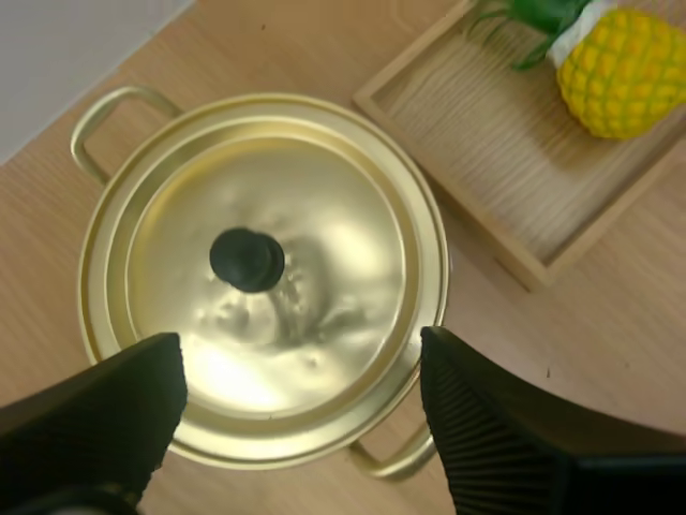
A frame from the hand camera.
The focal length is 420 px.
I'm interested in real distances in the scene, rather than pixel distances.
So how far is the spot at x=48, y=271 from the spot at x=452, y=352? Answer: 28.0 cm
Estimate depth: the spot at x=528, y=408. Answer: 6.9 cm
The spot at x=528, y=408 and the spot at x=396, y=431: distance? Answer: 19.0 cm
Is the camera more than 40 cm away from the spot at x=48, y=271? Answer: No
Is the separation between the spot at x=448, y=428 and the camera under 4.2 cm? Answer: No
distance from camera to the spot at x=396, y=431? Answer: 24.2 cm
